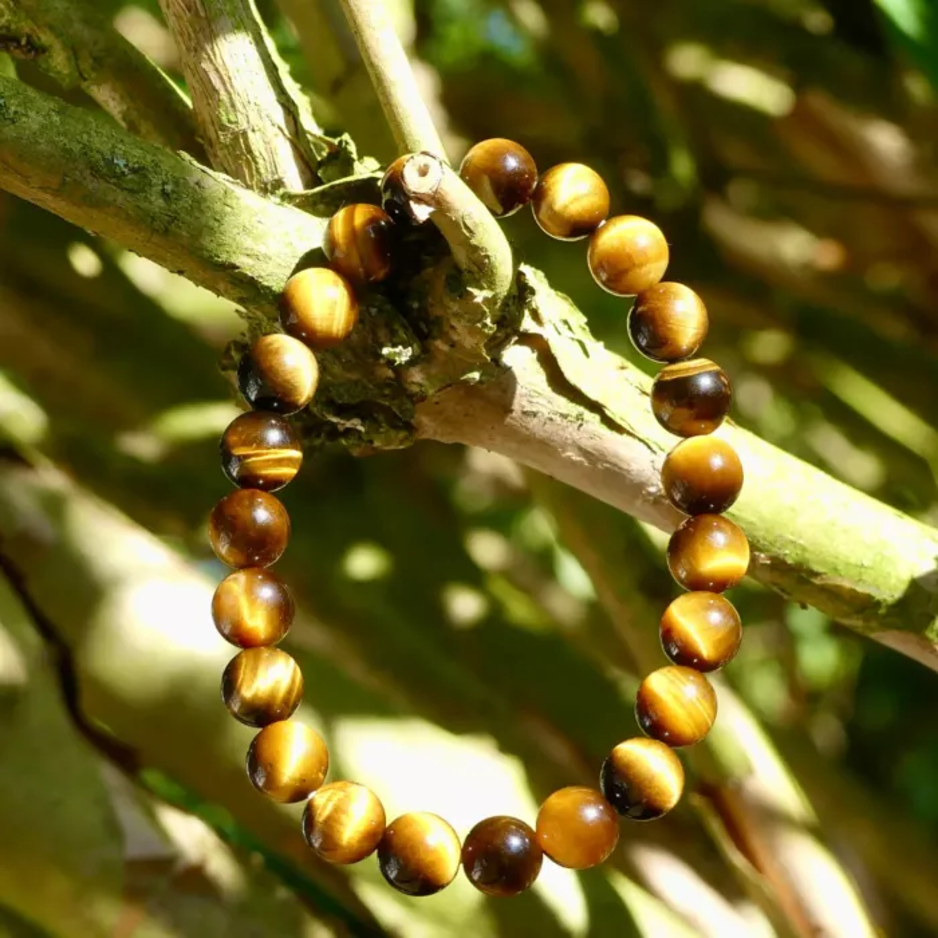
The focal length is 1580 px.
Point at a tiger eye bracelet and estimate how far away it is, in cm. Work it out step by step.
Position in the image: (681, 481)
Opposite edges: (440, 889), (520, 149)
Apparent span = sqrt((520 - 440)^2 + (889 - 149)^2) = 744 px
Physical span ≈ 7.2 cm
Distance = focal length * physical span / apparent span = 1580 * 7.2 / 744 = 15.3 cm
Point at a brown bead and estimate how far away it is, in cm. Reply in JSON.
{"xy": [578, 827], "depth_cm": 15.4}
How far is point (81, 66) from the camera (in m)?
0.149
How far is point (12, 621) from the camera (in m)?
0.169
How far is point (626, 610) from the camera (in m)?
0.191
